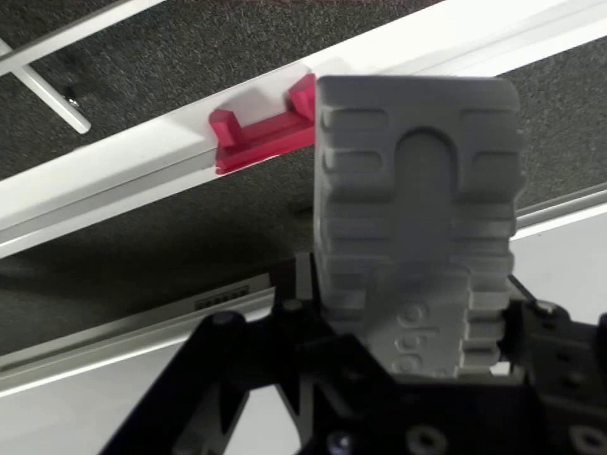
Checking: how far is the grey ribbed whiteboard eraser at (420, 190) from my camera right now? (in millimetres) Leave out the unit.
122
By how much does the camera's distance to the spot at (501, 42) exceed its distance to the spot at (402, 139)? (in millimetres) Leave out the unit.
300
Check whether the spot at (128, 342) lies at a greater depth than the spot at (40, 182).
Nope
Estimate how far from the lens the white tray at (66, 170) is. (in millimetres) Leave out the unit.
500
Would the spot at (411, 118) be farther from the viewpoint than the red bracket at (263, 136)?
Nope
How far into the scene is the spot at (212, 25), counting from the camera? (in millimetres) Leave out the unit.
1102
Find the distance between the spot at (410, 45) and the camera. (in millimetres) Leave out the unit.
417
